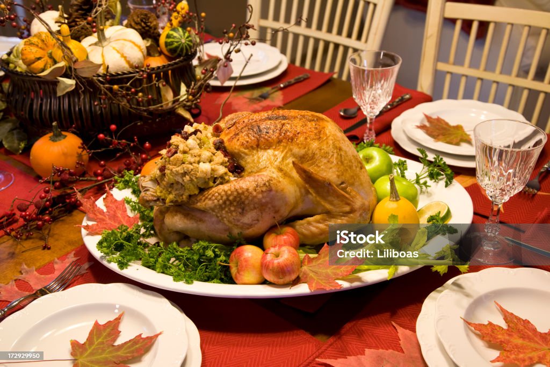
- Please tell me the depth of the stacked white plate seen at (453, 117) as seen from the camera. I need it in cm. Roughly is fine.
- Roughly 123 centimeters
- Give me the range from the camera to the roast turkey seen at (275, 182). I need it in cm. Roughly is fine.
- Roughly 87 centimeters
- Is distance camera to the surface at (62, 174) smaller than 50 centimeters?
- No
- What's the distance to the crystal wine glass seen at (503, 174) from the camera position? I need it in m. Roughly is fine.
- Roughly 0.90 meters
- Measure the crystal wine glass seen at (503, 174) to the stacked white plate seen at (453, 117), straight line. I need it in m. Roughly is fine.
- Roughly 0.35 meters
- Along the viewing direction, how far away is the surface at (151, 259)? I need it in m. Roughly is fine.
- Roughly 0.87 meters
